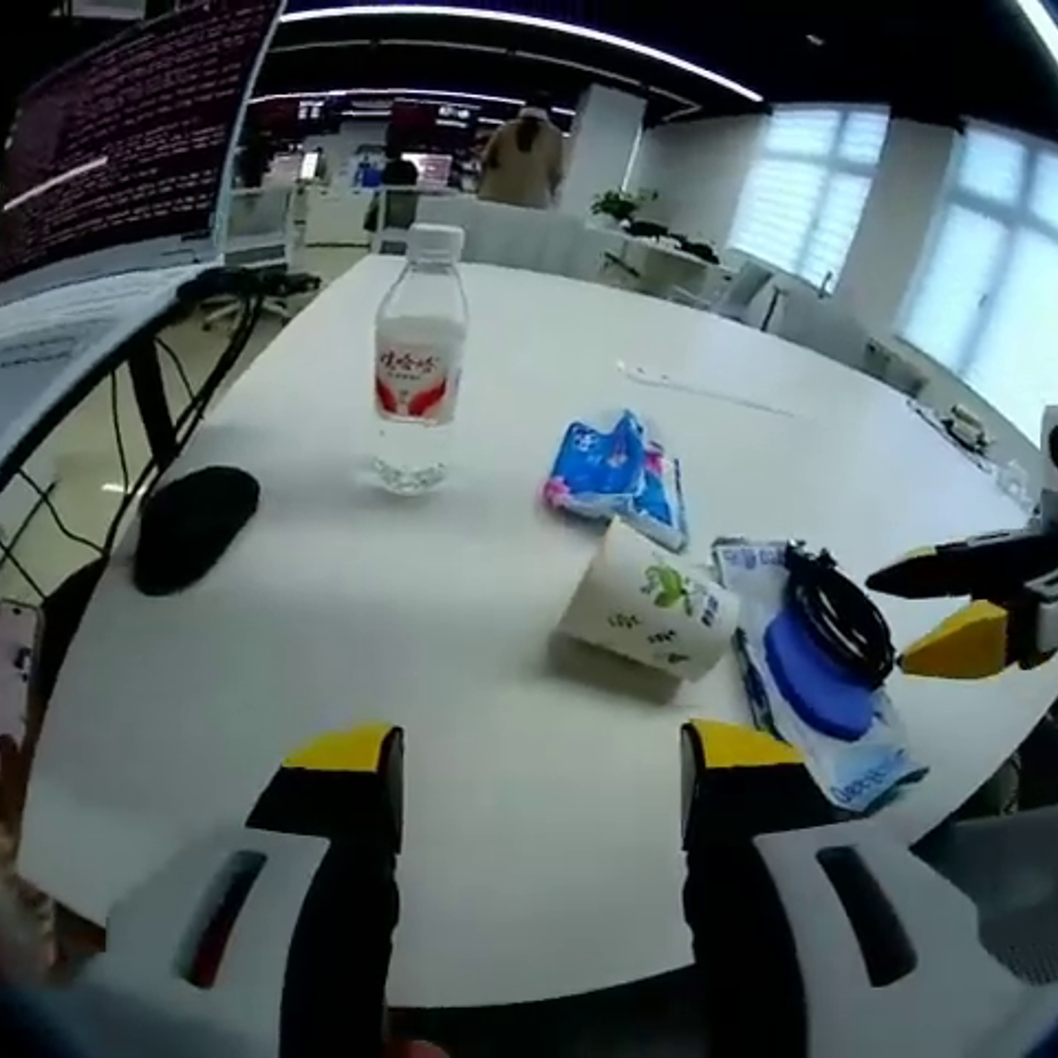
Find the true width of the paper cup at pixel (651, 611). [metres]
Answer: around 0.055 metres
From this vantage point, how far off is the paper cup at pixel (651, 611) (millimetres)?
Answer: around 211 millimetres
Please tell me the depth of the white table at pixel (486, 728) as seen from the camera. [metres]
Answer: around 0.200 metres
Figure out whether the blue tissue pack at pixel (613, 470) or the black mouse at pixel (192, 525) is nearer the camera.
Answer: the black mouse
